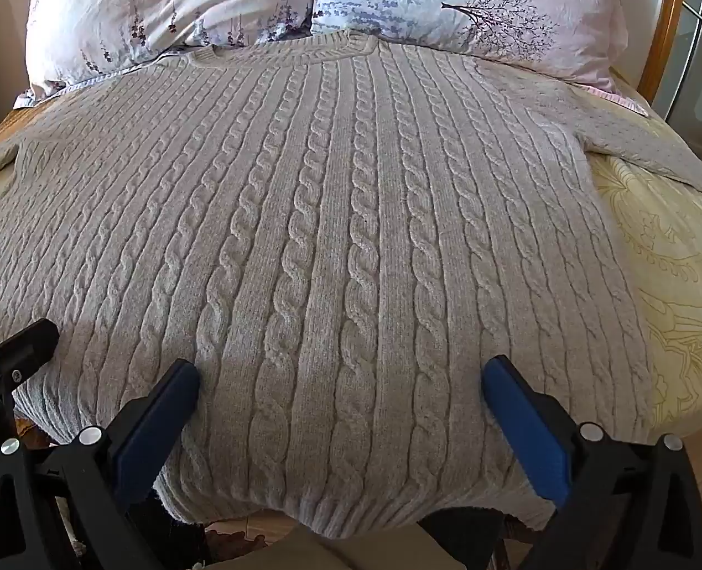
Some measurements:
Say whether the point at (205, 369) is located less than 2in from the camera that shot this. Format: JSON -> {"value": false}
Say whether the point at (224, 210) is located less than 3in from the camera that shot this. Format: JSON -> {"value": false}
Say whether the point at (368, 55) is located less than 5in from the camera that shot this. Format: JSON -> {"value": false}
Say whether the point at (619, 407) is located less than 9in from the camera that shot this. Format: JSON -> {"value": true}
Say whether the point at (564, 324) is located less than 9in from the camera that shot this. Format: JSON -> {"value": true}
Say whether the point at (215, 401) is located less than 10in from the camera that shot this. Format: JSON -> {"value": true}
